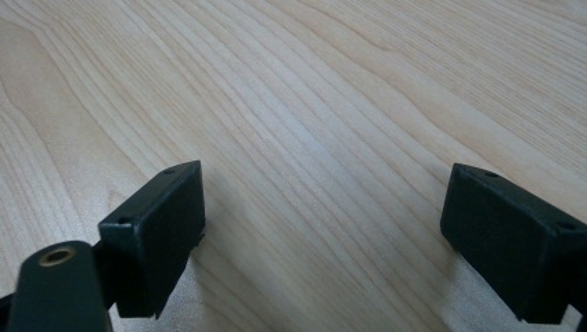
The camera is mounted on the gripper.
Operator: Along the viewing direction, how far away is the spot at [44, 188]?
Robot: I'd say 109 mm.
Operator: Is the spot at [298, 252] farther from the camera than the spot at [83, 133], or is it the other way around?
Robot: That's the spot at [83, 133].
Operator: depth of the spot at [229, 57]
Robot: About 139 mm.
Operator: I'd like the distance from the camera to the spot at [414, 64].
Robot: Roughly 136 mm.
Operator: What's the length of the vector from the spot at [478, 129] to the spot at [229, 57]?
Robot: It comes to 111 mm.
